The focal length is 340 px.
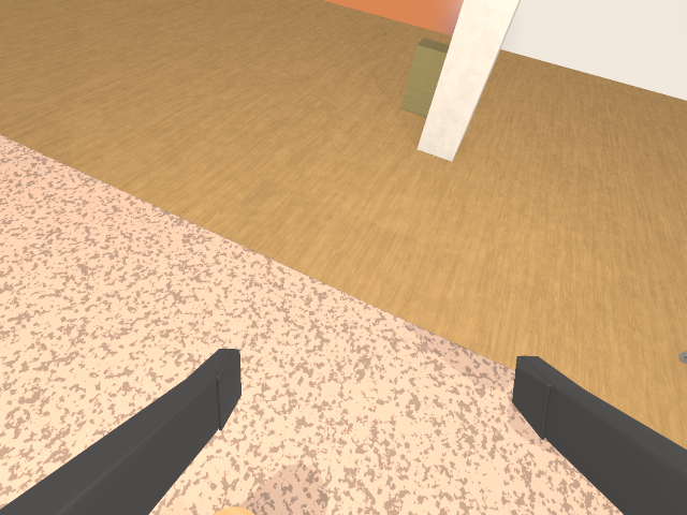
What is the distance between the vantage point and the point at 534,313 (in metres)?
1.460

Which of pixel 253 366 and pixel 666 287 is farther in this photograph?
pixel 666 287

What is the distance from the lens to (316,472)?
20.2cm

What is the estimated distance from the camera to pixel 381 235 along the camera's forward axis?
1659 millimetres

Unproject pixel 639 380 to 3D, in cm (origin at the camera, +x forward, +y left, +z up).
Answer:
(131.3, -113.8, -47.3)

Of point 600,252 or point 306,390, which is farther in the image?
point 600,252

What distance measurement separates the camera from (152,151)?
187.4 centimetres

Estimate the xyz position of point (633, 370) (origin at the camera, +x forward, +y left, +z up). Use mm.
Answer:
(1338, -1138, -444)

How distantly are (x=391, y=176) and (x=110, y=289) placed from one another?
1.841 m

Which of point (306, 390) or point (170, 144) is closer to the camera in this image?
point (306, 390)

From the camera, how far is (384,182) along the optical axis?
76.03 inches

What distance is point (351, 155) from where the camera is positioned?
2.072 m

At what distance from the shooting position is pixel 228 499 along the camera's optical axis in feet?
0.620

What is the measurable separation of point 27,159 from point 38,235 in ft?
0.390

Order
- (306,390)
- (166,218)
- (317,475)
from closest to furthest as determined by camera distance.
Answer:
1. (317,475)
2. (306,390)
3. (166,218)

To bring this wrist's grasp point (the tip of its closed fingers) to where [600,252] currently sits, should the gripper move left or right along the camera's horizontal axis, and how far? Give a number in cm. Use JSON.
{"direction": "right", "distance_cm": 131.4}

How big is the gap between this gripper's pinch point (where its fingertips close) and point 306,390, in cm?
13.1

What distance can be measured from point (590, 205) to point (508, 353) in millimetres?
1274

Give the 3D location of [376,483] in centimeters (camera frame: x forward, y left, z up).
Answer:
(20.2, -1.9, -13.4)

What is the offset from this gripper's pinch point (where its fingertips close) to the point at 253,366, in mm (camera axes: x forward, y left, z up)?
(122, 74, -36)

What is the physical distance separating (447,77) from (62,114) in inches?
87.23

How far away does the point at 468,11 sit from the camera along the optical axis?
1609 mm

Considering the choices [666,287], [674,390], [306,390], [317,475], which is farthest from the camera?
[666,287]

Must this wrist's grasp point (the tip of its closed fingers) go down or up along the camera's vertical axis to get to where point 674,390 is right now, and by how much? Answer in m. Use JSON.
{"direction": "down", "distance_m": 0.466}

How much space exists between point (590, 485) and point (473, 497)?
78 mm

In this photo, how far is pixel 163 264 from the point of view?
284mm

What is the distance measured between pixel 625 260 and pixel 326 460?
2116 millimetres
